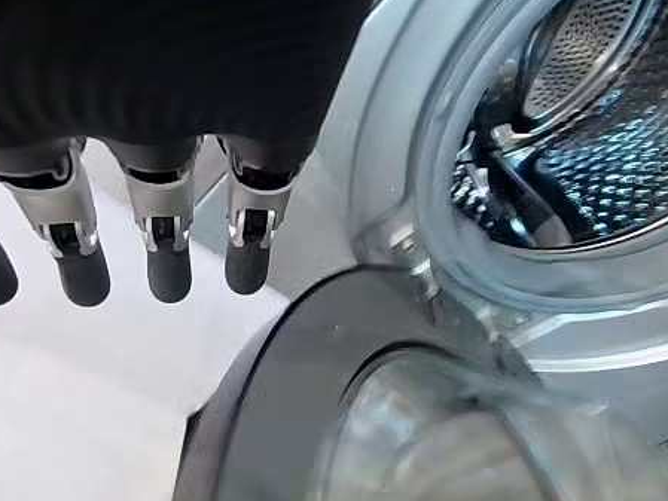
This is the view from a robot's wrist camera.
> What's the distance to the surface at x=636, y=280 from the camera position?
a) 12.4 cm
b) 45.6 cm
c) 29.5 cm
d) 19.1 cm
b
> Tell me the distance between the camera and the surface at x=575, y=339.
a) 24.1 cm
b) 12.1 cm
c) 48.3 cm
c
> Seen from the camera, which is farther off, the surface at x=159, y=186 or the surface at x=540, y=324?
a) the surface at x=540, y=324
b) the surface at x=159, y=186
a
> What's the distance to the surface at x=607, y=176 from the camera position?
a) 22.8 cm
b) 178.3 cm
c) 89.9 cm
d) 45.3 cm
d
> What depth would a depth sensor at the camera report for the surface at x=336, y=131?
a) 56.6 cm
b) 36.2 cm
b
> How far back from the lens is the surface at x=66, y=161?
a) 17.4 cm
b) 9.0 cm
b
